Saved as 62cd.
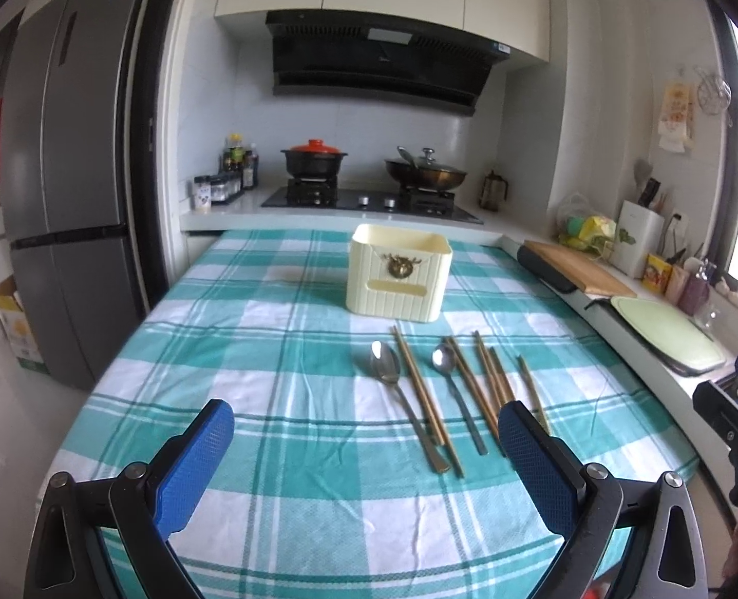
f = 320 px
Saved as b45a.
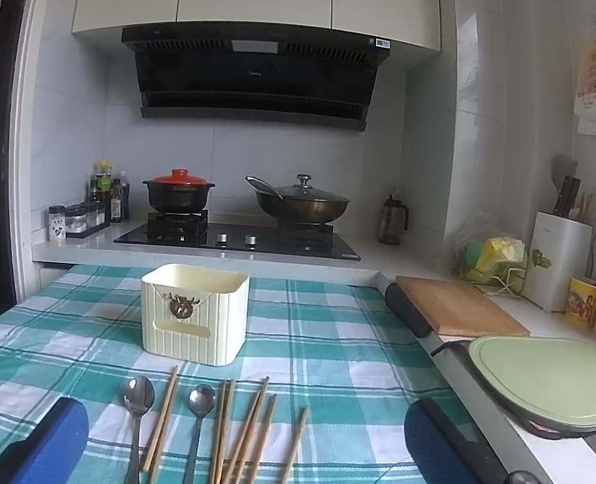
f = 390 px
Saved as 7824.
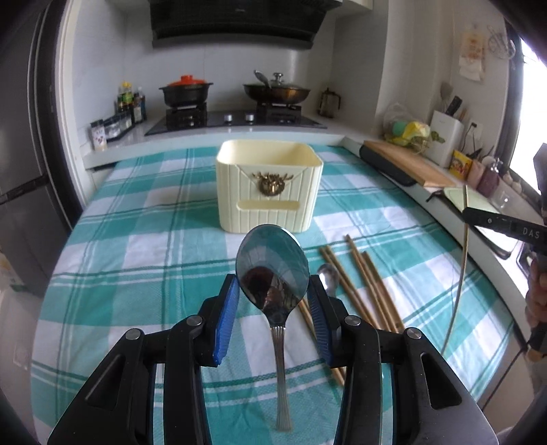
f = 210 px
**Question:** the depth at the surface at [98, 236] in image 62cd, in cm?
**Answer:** 74.6 cm or so.

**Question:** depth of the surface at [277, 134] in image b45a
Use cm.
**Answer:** I'd say 153.3 cm.

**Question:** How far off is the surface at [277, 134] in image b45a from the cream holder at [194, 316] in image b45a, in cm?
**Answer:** Around 111.9 cm.

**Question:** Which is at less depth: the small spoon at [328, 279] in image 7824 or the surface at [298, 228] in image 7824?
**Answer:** Should be the small spoon at [328, 279] in image 7824.

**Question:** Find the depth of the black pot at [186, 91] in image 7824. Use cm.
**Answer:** Its depth is about 69.3 cm.

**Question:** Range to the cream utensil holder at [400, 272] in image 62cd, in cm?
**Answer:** The camera is 48.9 cm from the cream utensil holder at [400, 272] in image 62cd.

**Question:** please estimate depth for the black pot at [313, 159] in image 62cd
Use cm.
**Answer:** About 102.2 cm.

